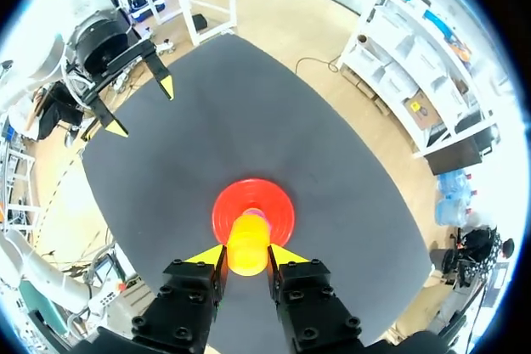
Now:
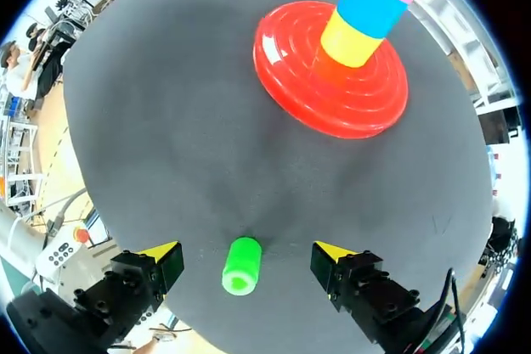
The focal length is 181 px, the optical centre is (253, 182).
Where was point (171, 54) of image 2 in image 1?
[174, 213]
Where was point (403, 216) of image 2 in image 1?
hidden
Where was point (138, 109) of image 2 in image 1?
[164, 241]
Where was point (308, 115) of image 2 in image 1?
hidden
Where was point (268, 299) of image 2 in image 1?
[228, 319]
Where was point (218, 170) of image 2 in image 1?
hidden
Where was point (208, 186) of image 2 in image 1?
hidden
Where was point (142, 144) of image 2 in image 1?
[169, 258]
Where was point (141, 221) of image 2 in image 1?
hidden
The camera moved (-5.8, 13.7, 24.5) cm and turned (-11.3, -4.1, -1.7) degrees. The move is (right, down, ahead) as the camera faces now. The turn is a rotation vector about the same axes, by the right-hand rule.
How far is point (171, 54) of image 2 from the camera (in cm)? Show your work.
In image 1: (174, 213)
Lens distortion: too large to triangulate
Depth ≈ 15.1 cm
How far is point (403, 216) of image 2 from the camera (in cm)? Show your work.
In image 1: hidden, so can't triangulate
Depth ≈ 14.1 cm
